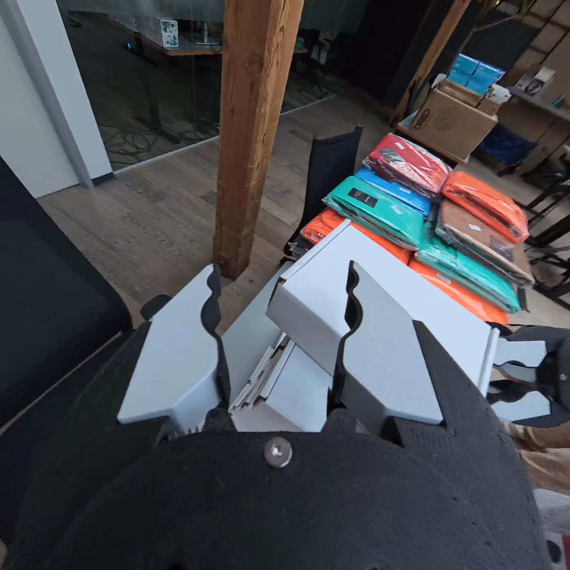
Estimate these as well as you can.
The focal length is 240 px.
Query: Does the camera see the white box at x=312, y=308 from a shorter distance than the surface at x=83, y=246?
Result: Yes.
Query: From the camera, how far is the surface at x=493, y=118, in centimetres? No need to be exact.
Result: Approximately 204 centimetres.
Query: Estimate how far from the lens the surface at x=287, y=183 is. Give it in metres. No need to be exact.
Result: Approximately 2.56 metres.
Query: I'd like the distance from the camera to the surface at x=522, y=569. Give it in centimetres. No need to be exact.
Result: Approximately 4 centimetres.
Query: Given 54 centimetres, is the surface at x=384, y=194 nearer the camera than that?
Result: No.
